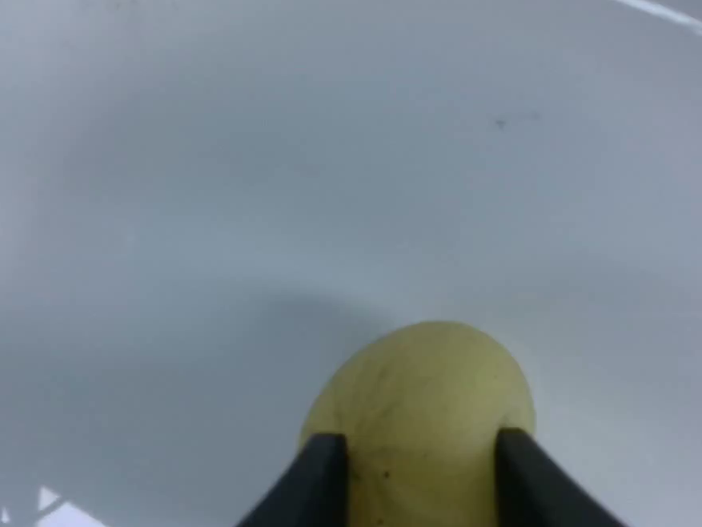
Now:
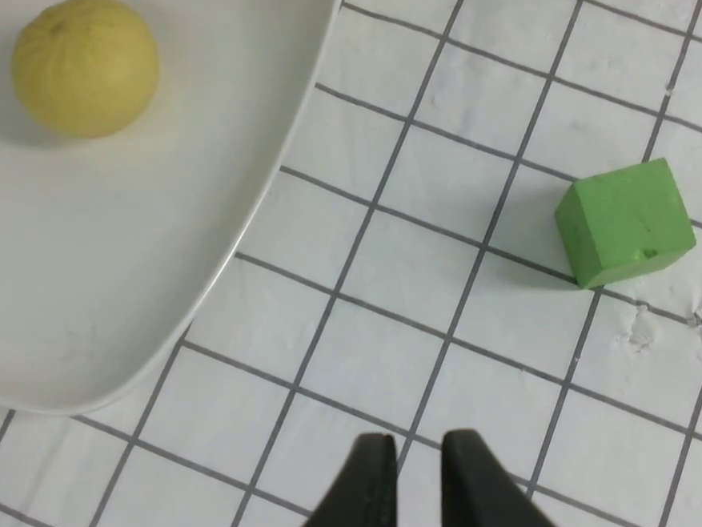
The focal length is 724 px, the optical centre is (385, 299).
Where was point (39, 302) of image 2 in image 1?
out of view
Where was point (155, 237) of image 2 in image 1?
out of view
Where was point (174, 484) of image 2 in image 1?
out of view
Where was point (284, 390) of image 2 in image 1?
out of view
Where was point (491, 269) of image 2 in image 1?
out of view
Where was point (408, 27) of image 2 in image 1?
out of view
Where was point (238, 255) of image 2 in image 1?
out of view
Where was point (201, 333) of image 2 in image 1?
out of view
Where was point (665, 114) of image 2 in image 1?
out of view
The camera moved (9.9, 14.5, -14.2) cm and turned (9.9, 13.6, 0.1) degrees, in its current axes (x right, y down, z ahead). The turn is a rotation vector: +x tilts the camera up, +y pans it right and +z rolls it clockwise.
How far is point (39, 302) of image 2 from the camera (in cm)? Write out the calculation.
In image 1: out of view, so can't triangulate
Estimated depth ≈ 28.5 cm
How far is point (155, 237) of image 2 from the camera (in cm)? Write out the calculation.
In image 1: out of view, so can't triangulate
Estimated depth ≈ 29.1 cm
